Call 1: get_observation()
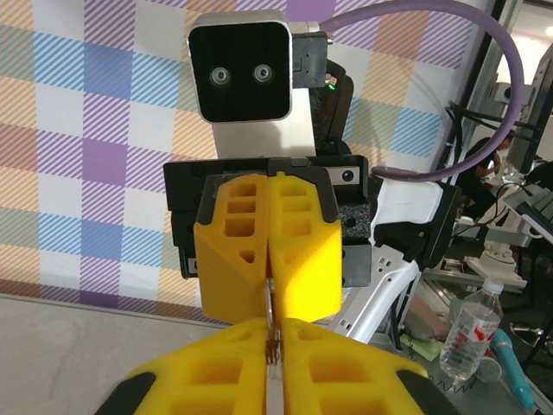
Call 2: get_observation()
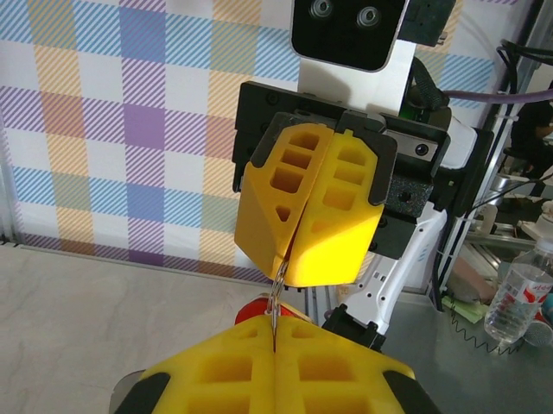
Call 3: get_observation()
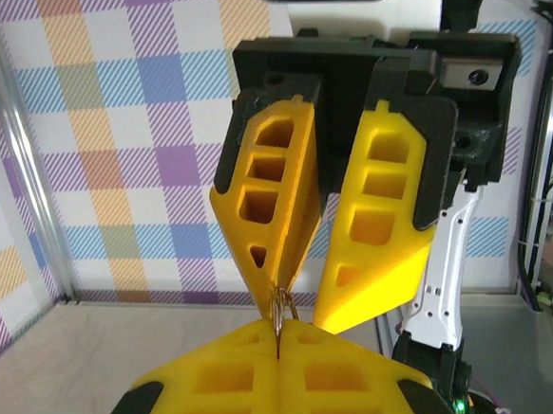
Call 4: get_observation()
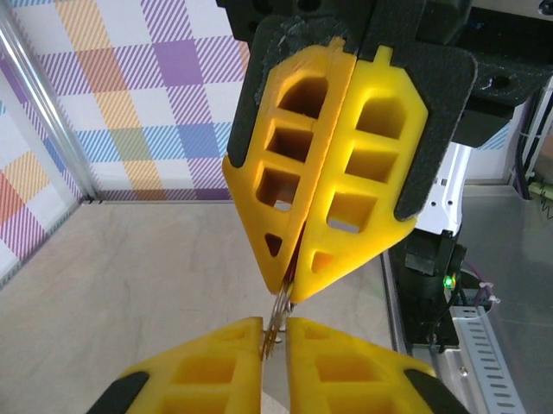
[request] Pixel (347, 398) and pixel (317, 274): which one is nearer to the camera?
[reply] Pixel (347, 398), by the look of it.
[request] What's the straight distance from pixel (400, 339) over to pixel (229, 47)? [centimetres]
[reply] It's about 59.6 centimeters.
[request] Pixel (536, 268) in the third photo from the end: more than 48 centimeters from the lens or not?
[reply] Yes.
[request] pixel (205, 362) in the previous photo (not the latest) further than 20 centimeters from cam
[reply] No.
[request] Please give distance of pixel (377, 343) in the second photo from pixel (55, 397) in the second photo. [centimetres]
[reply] Straight line: 44.6 centimeters.
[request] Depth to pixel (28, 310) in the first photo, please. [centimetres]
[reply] 66.9 centimeters from the camera.
